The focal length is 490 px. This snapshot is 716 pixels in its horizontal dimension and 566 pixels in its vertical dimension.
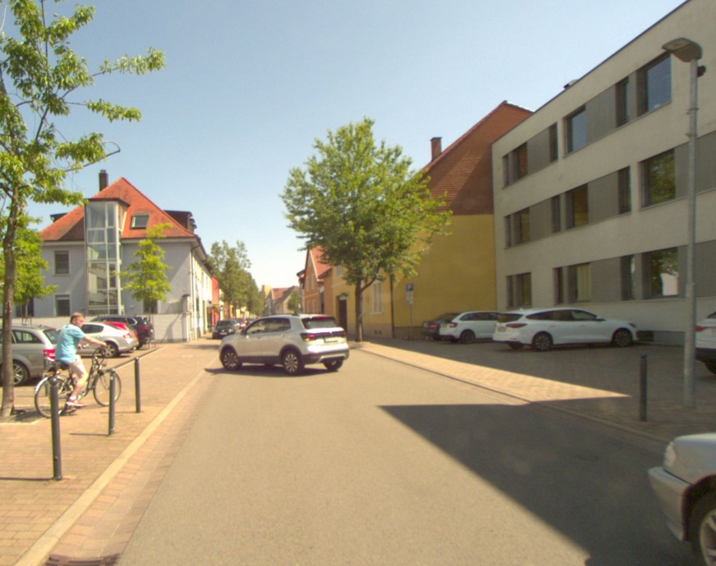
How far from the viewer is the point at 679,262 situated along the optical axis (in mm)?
18819

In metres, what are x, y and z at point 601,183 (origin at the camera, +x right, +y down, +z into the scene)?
(9.25, -3.82, 22.41)

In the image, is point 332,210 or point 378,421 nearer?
point 378,421

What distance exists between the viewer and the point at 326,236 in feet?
82.8

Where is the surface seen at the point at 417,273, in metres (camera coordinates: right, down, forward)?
(3.06, -0.46, 29.54)

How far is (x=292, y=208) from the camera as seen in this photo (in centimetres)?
2832

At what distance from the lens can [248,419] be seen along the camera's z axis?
7.78m

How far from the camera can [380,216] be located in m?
24.3

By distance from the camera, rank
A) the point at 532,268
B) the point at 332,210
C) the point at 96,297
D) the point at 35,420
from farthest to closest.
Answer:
the point at 96,297 → the point at 532,268 → the point at 332,210 → the point at 35,420

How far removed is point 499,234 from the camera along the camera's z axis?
3024 cm

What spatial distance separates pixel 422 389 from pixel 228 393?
4.18 m

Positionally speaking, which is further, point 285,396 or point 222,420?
point 285,396

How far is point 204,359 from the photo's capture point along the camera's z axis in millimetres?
18236

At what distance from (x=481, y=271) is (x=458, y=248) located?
1.85 m

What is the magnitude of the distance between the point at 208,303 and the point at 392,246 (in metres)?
24.8

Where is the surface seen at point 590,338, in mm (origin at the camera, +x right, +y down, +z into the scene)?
(7494, 1951, 18442)

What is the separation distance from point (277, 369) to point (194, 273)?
2174 centimetres

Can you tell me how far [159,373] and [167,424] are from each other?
681 cm

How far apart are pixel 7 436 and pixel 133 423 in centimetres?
183

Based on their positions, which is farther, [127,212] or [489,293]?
[127,212]

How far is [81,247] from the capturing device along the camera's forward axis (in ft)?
104

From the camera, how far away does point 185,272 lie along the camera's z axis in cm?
3336

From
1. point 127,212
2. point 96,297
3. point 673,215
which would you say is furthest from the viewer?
point 127,212
